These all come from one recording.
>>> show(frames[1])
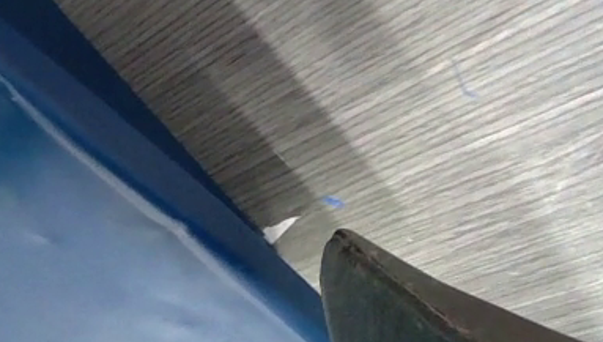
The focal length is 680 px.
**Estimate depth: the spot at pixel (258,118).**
8.0 in

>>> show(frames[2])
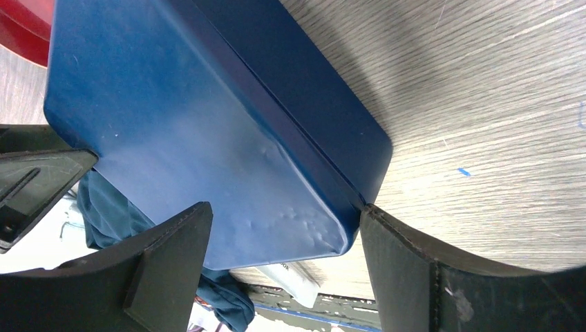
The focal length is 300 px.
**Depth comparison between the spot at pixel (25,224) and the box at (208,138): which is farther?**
the spot at pixel (25,224)

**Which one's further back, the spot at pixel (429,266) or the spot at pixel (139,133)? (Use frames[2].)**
the spot at pixel (139,133)

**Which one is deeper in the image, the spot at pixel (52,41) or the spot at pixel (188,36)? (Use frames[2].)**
the spot at pixel (52,41)

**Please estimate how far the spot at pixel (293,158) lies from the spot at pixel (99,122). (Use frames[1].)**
3.1 in

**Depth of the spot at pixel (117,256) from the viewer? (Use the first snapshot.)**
6.3 in

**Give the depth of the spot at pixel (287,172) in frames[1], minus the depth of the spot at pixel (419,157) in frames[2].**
1.4 in

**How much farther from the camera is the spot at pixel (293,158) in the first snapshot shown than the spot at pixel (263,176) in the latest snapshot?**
2.7 in

